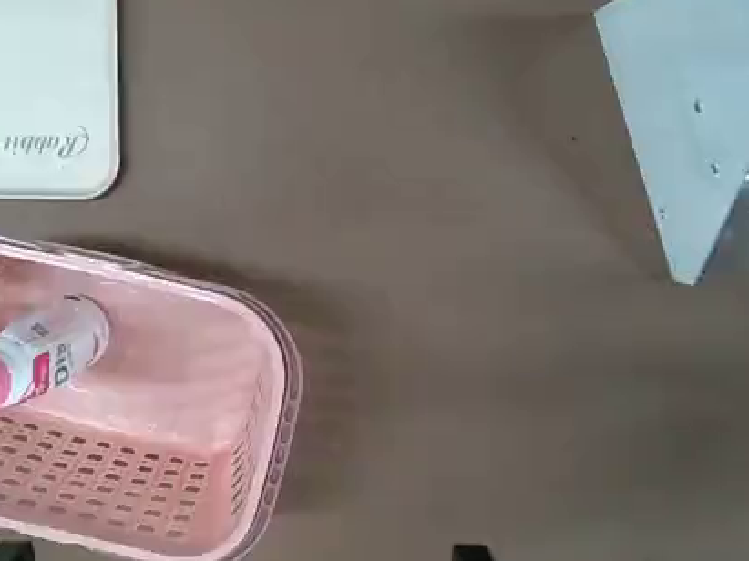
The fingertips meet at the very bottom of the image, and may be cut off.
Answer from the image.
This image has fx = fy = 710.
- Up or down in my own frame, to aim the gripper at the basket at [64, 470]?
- down
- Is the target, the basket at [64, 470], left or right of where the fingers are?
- left
